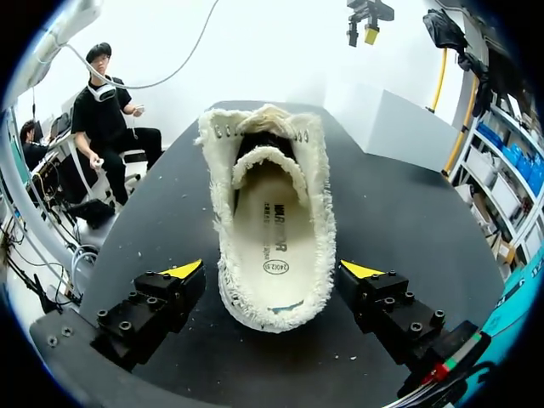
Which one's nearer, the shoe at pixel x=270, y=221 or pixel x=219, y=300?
It looks like pixel x=219, y=300 is nearer.
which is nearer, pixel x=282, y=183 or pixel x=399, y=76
Pixel x=282, y=183 is closest.
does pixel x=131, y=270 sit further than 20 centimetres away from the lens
No.
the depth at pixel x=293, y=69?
About 113.9 centimetres from the camera.
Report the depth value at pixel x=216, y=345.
Close to 8.9 centimetres.
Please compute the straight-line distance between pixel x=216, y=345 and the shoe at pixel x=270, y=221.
I get 10.8 centimetres.
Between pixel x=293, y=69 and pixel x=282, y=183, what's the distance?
Close to 143.0 centimetres.
